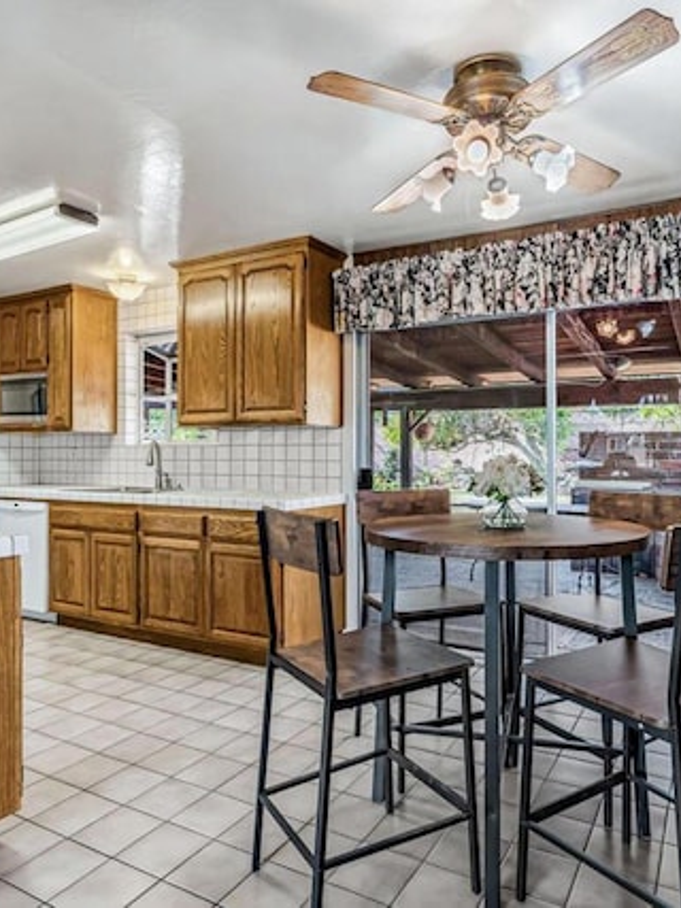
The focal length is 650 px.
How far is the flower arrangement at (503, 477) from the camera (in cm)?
205.9
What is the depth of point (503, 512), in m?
2.112
